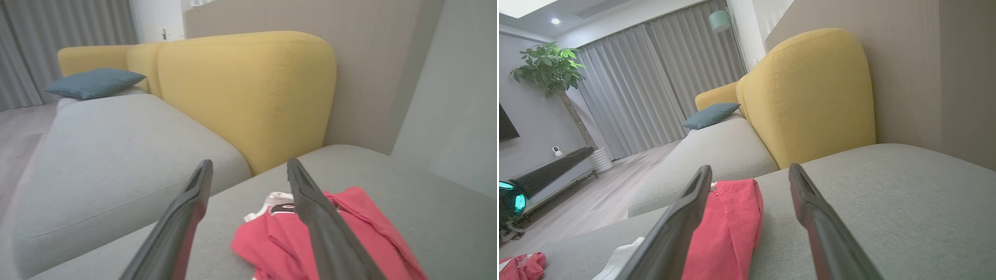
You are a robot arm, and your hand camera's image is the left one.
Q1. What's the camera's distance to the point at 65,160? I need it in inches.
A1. approx. 19.6 in

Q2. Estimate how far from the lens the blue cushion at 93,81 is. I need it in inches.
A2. approx. 47.1 in

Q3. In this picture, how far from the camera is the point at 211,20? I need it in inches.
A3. approx. 45.8 in

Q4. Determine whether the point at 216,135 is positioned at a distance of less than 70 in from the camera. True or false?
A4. true

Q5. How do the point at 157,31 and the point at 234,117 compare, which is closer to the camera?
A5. the point at 234,117

